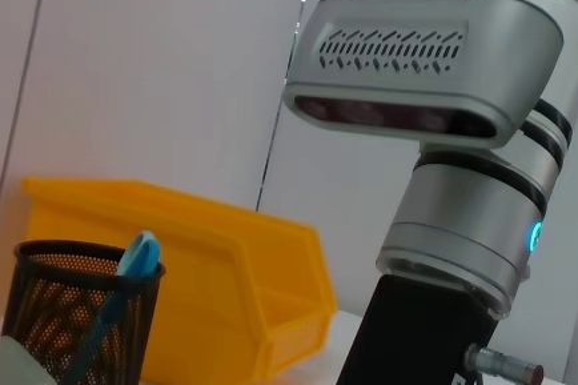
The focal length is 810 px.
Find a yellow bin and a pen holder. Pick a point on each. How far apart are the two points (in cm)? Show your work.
Yellow bin: pixel (245, 308), depth ≈ 55.1 cm
Pen holder: pixel (65, 287), depth ≈ 43.1 cm
Offset across the image ≈ 8.2 cm
Depth offset = 55.1 - 43.1 = 12.0 cm
Total distance = √(offset across the image² + depth offset²) = √(8.2² + 12.0²) = 14.5 cm
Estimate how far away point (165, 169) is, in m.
0.828
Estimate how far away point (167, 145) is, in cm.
81.9
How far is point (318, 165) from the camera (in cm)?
99.1
